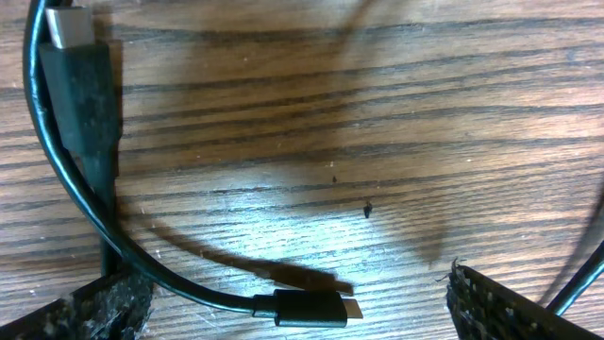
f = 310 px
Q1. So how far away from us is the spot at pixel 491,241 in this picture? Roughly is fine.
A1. 0.10 metres

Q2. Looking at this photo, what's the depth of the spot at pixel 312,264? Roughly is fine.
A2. 0.10 metres

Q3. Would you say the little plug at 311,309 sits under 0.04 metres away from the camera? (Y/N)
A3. N

